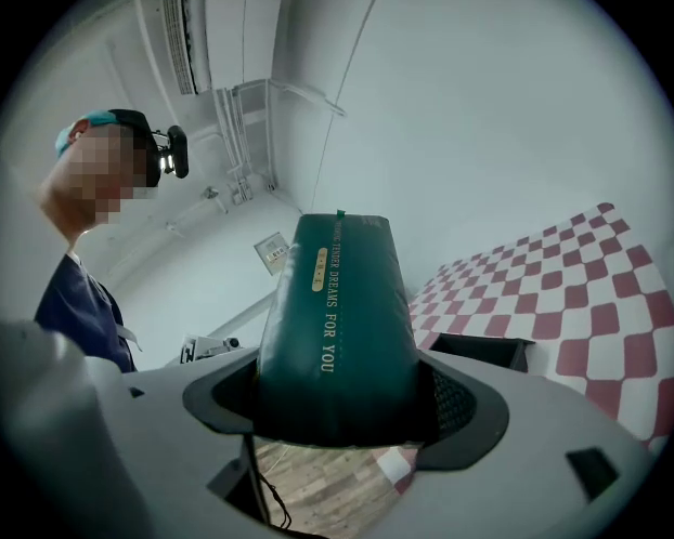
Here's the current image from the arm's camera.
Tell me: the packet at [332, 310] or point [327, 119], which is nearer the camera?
The packet at [332, 310]
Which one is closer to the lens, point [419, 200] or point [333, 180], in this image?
Point [419, 200]
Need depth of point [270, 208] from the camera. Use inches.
99.0 inches
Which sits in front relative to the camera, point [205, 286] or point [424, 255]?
Point [424, 255]
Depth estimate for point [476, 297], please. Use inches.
19.7 inches
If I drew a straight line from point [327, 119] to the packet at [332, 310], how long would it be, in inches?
60.4 inches
